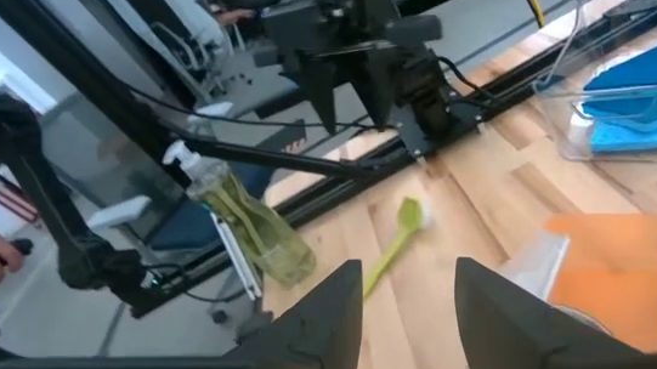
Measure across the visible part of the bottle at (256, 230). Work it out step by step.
True size ≈ 25.0 cm
Endpoints: (171, 145), (304, 278)
Size in pixels = √((304 − 171)² + (278 − 145)²) = 188 px
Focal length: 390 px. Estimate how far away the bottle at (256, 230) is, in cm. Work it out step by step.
Distance from the camera = focal length × true size ÷ size in pixels = 390 × 25.0 ÷ 188 = 51.9 cm
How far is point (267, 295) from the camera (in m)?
0.59
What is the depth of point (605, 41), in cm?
59.7
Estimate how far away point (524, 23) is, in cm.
273.3
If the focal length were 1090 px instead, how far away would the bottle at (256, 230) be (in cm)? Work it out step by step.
Distance from the camera = focal length × true size ÷ size in pixels = 1090 × 25.0 ÷ 188 = 144.9 cm
